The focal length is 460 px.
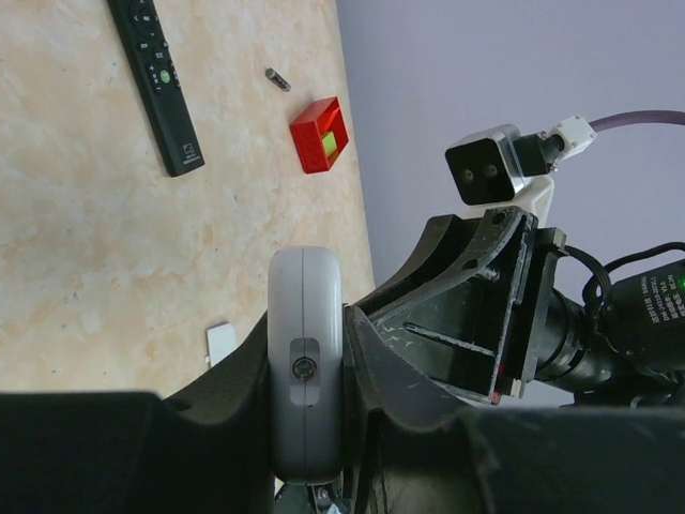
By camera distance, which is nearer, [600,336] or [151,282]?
[600,336]

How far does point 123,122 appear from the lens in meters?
0.313

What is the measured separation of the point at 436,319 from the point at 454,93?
61.2 centimetres

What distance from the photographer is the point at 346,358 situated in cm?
10.5

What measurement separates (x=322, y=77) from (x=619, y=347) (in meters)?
0.528

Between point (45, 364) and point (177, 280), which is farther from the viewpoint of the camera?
point (177, 280)

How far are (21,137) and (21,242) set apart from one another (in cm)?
5.9

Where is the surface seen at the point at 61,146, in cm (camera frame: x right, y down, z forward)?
(-16.9, -6.7, 26.7)

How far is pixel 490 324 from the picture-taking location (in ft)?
0.770

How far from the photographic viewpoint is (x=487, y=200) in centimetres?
29.1

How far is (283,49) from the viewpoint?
0.548 m

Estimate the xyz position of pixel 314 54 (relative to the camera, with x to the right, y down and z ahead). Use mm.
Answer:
(-40, -278, 631)

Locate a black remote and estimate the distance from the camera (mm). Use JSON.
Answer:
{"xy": [155, 81], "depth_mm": 326}

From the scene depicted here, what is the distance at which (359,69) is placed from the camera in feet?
2.589

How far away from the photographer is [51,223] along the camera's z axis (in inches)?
10.19

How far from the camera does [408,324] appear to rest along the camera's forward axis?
0.219m

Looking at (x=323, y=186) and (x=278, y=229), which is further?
(x=323, y=186)

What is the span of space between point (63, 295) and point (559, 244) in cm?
27.7
